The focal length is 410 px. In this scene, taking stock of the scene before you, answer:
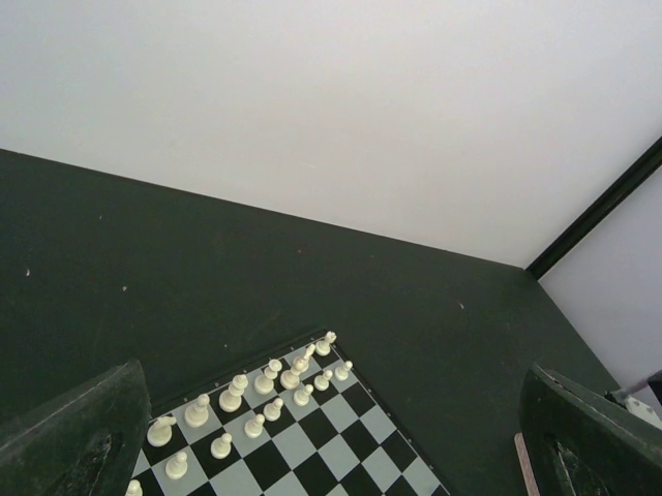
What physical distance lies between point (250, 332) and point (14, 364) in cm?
20.8

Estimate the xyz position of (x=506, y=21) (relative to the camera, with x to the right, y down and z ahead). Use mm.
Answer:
(235, -312, 543)

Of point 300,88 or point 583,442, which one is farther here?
point 300,88

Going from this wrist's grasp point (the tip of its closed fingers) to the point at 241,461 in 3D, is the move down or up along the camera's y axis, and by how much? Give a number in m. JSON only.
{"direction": "down", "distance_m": 0.139}

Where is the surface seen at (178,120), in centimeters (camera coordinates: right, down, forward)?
(-20.3, -17.3, 53.1)

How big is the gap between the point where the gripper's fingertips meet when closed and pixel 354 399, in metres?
0.35

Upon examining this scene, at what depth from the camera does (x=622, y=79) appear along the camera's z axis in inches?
25.73

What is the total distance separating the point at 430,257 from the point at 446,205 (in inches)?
4.04

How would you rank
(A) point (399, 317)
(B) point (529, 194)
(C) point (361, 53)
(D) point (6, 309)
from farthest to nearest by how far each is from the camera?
(B) point (529, 194), (A) point (399, 317), (C) point (361, 53), (D) point (6, 309)

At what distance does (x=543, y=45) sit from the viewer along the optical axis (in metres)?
0.58

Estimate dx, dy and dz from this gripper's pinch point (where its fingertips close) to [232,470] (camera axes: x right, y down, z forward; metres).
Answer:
(-0.081, 0.142, 0.226)

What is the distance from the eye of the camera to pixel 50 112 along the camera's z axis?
1.599ft

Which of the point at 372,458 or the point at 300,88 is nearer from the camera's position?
the point at 372,458

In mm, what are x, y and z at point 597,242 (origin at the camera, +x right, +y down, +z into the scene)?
(566, -19, 858)

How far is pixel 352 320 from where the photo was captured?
1.764 feet

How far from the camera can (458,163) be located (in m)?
0.69

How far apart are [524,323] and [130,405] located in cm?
76.8

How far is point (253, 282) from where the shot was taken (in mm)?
508

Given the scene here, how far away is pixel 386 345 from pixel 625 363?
0.56 m

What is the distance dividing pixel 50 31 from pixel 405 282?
0.56 metres

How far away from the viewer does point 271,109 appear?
552 millimetres

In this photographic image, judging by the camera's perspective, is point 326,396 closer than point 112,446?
No

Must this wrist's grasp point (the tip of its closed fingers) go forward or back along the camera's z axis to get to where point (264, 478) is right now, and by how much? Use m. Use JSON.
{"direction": "forward", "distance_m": 0.232}

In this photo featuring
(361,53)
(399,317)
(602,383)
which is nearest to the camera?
(361,53)

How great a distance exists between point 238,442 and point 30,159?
434 millimetres

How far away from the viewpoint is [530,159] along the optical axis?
2.387 ft

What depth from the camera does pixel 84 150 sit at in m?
0.53
